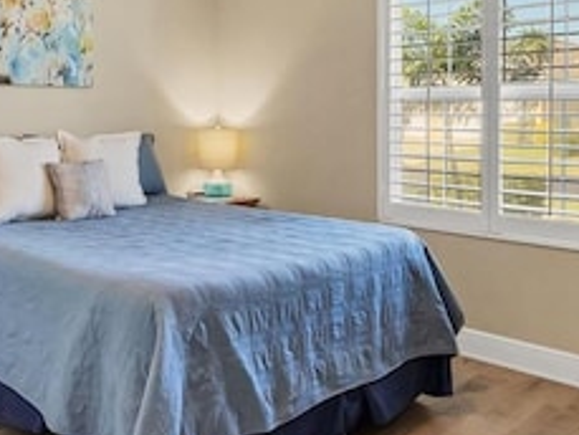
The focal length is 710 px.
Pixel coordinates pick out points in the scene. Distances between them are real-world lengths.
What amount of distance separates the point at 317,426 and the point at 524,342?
141cm

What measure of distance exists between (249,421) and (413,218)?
191 centimetres

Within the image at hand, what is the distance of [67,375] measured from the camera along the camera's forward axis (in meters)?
2.14

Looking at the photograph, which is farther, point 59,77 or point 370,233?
point 59,77

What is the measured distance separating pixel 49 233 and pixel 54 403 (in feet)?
2.82

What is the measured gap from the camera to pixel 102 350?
2.08 m

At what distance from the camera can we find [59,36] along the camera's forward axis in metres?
3.72

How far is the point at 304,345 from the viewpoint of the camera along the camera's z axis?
2384 mm

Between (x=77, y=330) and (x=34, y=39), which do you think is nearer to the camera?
(x=77, y=330)

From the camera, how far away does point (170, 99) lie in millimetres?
4419

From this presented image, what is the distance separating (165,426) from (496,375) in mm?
2032

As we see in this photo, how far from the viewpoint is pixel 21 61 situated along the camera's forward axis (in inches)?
141

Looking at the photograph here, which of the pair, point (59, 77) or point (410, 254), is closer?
point (410, 254)

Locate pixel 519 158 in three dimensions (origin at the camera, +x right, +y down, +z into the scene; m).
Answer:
(1.05, -0.29, 3.37)

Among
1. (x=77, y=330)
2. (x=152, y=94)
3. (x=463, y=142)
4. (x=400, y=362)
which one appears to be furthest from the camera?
(x=152, y=94)

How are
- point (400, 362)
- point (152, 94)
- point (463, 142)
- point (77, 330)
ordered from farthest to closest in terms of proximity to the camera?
point (152, 94)
point (463, 142)
point (400, 362)
point (77, 330)

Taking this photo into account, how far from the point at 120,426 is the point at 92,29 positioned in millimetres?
2618

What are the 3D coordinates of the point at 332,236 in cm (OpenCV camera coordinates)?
(16, 6, 285)

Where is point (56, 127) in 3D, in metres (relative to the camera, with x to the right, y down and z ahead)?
(-1.31, -0.51, 3.81)

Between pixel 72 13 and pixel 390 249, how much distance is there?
2251 mm

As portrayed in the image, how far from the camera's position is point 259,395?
7.15ft

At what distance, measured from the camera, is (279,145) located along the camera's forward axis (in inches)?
174

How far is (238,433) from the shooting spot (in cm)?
213
